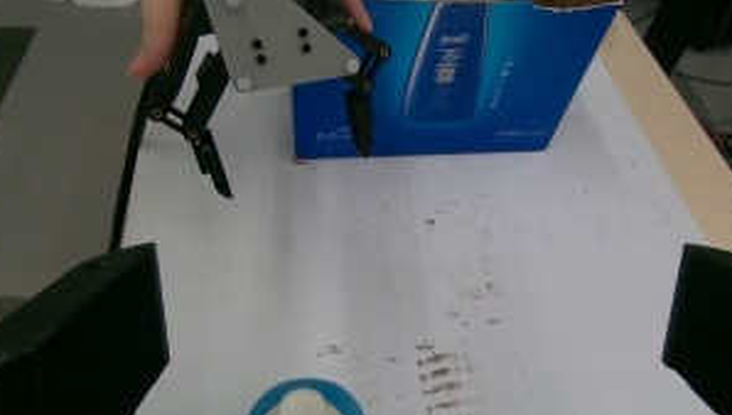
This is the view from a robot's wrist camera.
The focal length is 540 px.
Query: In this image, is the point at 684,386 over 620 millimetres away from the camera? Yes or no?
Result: no
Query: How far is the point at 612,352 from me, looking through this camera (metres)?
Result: approx. 0.401 metres
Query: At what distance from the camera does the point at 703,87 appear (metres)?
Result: approx. 1.754 metres
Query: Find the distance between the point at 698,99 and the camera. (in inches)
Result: approx. 67.3 inches
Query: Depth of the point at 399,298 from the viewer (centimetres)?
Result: approx. 41.9 centimetres
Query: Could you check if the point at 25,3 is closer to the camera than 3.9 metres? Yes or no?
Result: yes
